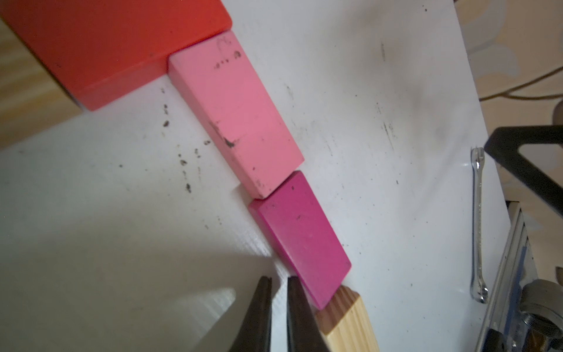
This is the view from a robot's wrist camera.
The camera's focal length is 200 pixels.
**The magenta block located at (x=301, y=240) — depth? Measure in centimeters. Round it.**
9 cm.

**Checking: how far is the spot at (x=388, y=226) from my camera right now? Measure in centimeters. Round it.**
Its depth is about 15 cm.

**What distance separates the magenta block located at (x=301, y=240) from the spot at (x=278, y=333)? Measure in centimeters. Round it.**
About 5 cm, straight-line.

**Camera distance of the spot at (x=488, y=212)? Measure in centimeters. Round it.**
It's about 25 cm away.

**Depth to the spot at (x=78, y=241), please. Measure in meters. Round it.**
Depth: 0.06 m.

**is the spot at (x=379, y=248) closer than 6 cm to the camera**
nope

